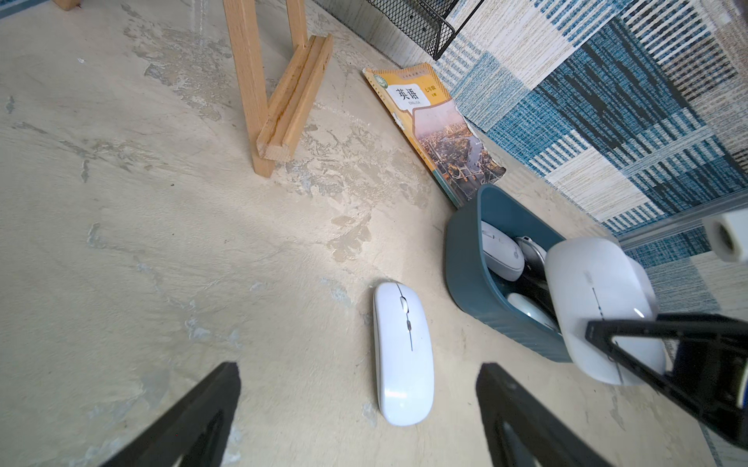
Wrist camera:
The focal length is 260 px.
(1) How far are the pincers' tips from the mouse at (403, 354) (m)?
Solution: 0.135
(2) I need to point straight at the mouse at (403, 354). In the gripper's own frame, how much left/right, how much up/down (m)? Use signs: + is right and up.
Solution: 0.034, -0.098
